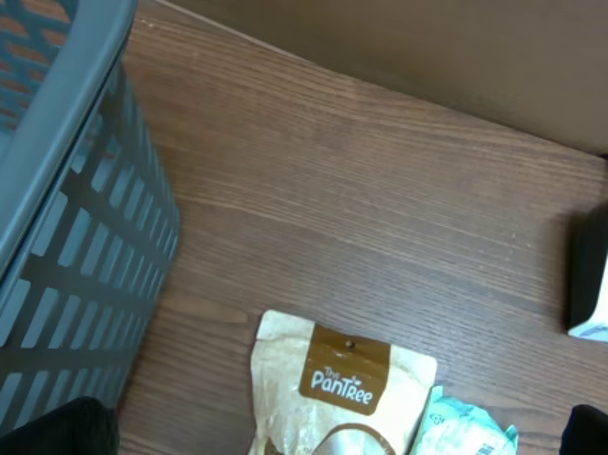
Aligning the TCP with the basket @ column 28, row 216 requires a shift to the left.
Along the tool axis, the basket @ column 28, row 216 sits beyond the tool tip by 5.5 cm.
